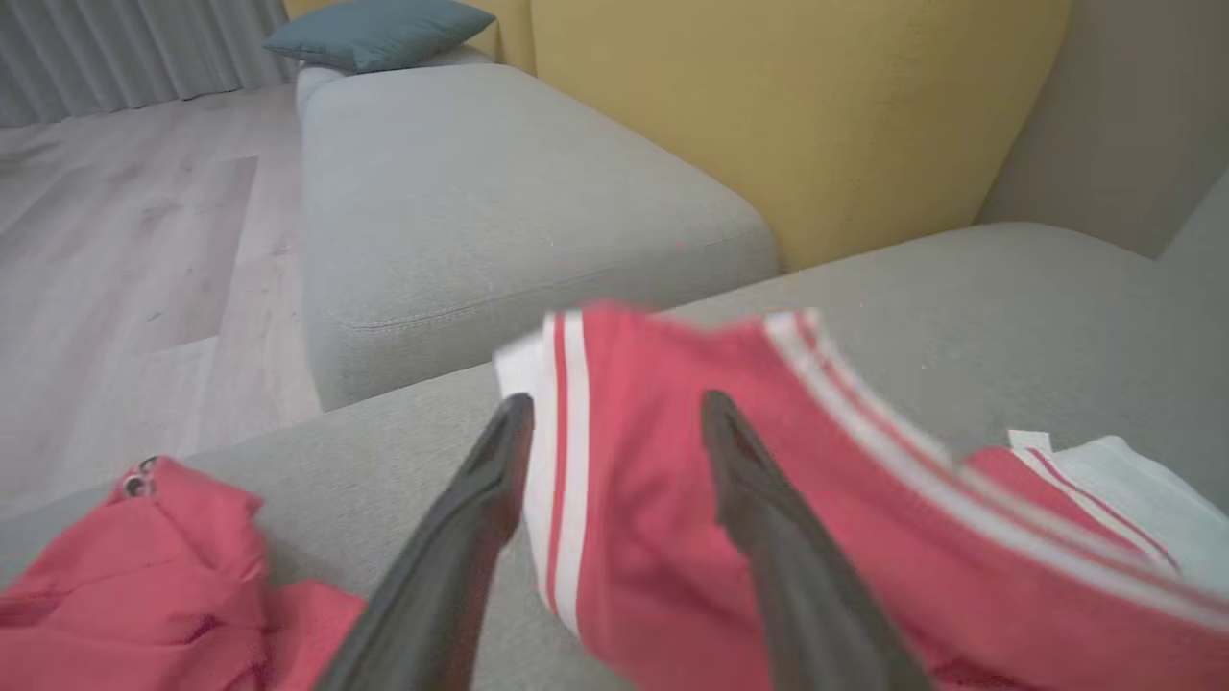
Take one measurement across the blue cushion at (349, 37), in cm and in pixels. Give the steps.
Actual span ≈ 58.0 cm
Opposite edges: (265, 37), (471, 37)
Span in the image = 471 − 265 = 206 px
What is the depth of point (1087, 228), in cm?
58.4
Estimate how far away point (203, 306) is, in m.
1.00
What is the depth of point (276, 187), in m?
1.49
